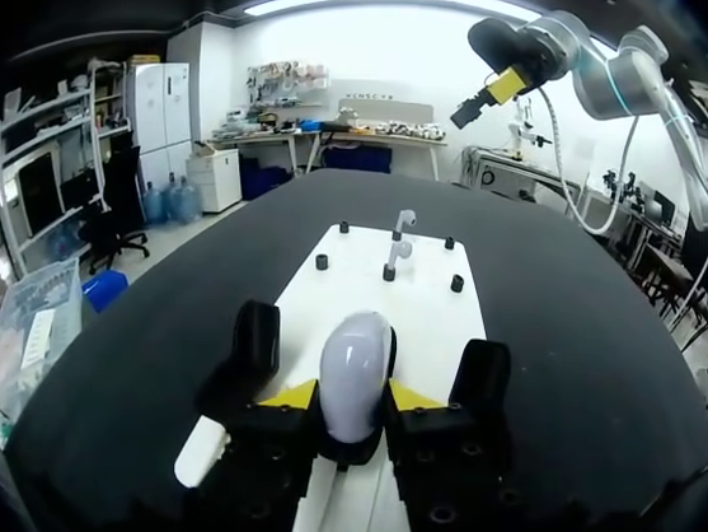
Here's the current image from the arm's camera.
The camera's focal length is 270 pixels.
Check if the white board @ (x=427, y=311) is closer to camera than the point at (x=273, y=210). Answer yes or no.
Yes.
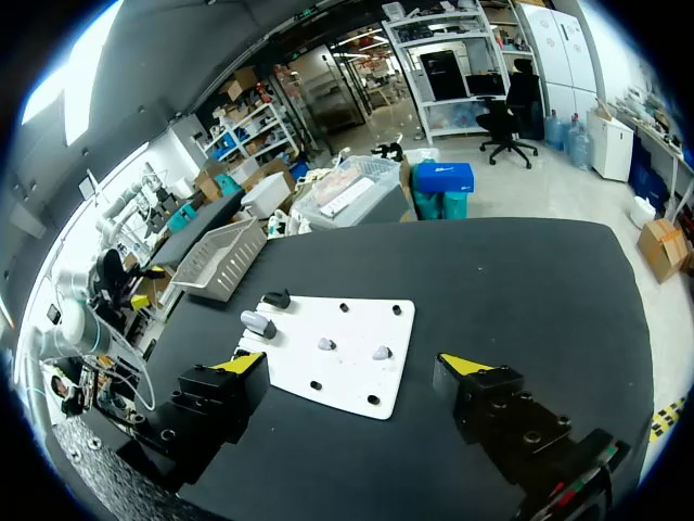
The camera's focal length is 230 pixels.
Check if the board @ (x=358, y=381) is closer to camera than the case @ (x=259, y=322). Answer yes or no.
Yes.
